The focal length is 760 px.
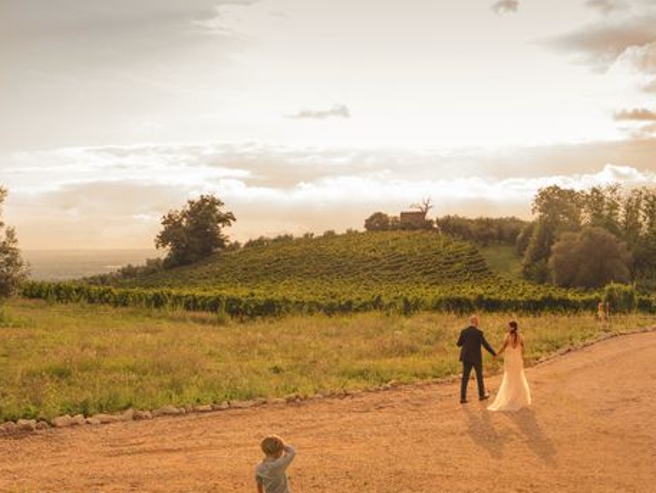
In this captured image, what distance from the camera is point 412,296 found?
5448 centimetres

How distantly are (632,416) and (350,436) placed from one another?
765cm

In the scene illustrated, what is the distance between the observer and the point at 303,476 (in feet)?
44.2

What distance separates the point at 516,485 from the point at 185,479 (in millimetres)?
5822

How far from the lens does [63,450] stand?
15.1 meters

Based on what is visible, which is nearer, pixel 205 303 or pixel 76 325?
pixel 76 325

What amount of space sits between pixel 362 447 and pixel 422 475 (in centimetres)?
210

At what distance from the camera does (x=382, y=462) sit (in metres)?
14.7

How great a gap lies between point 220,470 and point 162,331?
84.3 feet

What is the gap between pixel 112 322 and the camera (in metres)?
43.4

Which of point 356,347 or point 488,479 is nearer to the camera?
point 488,479

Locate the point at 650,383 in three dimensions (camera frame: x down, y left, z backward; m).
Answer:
(4.24, -10.00, -24.03)

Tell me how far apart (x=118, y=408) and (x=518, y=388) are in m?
10.2

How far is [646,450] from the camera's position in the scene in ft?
53.4

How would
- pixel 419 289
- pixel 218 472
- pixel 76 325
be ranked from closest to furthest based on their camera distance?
pixel 218 472 < pixel 76 325 < pixel 419 289

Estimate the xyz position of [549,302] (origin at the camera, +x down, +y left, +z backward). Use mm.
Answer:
(3814, -14914, -52273)

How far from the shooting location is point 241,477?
43.6ft

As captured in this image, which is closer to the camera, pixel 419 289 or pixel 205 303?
pixel 205 303

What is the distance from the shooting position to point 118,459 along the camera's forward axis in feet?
47.2

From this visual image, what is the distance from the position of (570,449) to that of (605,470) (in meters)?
1.49

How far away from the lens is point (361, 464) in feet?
47.2

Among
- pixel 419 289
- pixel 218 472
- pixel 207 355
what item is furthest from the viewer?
pixel 419 289

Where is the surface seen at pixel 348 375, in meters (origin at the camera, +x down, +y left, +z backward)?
(4.15, -0.64, -24.41)
